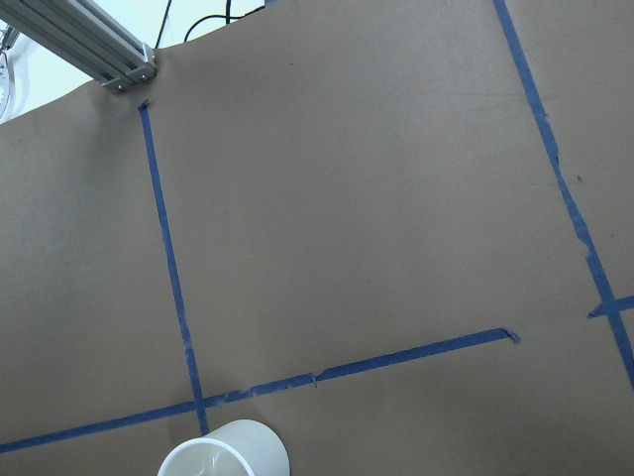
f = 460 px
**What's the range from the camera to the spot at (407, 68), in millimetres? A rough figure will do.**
459 millimetres.

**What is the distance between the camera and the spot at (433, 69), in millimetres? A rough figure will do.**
451 millimetres.

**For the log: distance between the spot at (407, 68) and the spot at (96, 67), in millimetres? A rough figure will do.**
336 millimetres.

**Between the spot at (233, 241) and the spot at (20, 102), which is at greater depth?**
The spot at (20, 102).

